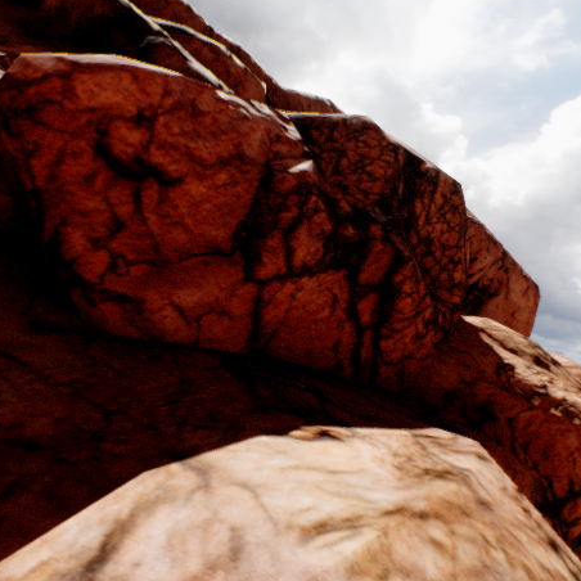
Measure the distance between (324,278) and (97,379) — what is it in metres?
5.78

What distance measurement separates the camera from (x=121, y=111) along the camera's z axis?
27.1 feet

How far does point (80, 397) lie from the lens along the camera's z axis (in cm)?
595

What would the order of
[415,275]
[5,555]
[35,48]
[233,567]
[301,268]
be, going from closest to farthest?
[233,567]
[5,555]
[301,268]
[415,275]
[35,48]

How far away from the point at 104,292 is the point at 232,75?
56.5 feet

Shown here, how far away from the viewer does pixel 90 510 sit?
3.87m

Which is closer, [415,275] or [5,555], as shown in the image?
[5,555]

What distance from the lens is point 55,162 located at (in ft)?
26.9

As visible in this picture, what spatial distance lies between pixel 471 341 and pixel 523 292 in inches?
810

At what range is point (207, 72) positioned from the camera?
17.3 m

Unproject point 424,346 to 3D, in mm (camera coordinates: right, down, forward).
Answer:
(4359, 1796, 13133)

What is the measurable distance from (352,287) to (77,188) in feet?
22.3

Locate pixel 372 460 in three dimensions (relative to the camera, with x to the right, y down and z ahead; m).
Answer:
(1.04, 2.15, 5.16)

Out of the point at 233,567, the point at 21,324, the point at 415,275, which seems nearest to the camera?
the point at 233,567

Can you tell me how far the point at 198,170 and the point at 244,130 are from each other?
1661 mm

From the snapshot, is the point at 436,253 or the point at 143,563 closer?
the point at 143,563

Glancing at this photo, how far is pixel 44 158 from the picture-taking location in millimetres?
8178

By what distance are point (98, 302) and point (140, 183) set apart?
2666 millimetres

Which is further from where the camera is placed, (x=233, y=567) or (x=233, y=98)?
(x=233, y=98)

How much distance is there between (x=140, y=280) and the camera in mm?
8701

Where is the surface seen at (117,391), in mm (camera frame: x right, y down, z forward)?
(-2646, 1549, 6397)

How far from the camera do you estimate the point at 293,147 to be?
36.4ft

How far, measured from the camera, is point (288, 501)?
4062 millimetres
